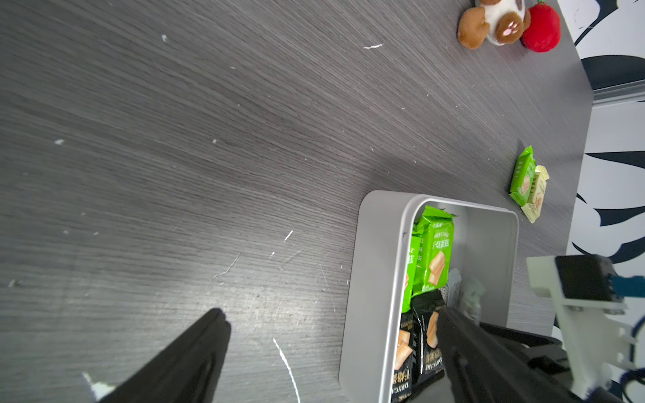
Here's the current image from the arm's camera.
Does the brown-and-white plush toy at (502, 14) lie to the right of the gripper in the frame? (yes/no)
Answer:
yes
Is the gripper currently left of the storage box at (366, 353)? (yes/no)
Answer:
yes
Compared to the storage box at (366, 353), is the brown-and-white plush toy at (502, 14) down or up on screen?
Answer:
up
